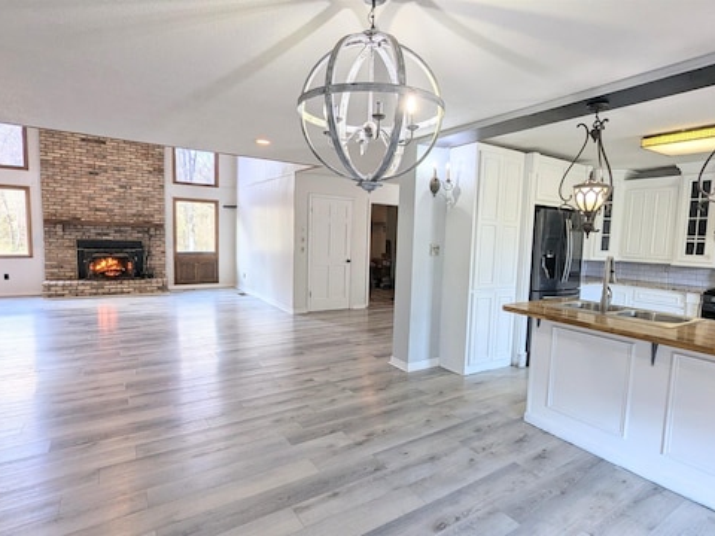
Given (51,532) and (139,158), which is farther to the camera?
(139,158)

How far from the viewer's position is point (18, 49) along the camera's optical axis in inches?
92.8

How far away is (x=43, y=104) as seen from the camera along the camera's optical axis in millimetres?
3317

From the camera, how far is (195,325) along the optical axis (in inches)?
242

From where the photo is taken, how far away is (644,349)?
8.09 ft

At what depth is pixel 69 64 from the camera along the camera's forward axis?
2540 millimetres

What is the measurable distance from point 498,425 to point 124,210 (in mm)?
8860

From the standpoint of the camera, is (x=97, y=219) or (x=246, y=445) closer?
(x=246, y=445)

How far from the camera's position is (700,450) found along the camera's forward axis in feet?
7.32

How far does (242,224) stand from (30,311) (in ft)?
14.0

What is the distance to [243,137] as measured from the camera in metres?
4.25

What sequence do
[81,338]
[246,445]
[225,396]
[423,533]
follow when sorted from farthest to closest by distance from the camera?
[81,338]
[225,396]
[246,445]
[423,533]

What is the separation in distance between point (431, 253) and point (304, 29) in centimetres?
273

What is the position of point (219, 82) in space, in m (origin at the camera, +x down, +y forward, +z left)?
(-1.23, 2.77, 0.91)

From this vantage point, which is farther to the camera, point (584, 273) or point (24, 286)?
point (24, 286)

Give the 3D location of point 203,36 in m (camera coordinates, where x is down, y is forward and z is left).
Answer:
(-1.18, 2.12, 0.78)

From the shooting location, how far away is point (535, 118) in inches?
119

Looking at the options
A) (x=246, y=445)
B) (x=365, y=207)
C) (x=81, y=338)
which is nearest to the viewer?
(x=246, y=445)

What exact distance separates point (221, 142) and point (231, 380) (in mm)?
2493

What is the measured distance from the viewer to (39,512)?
6.95 ft

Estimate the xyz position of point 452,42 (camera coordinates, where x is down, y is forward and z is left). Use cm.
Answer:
(-116, 209, -49)

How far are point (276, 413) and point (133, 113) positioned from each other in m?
2.74

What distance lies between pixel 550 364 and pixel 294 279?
16.1ft
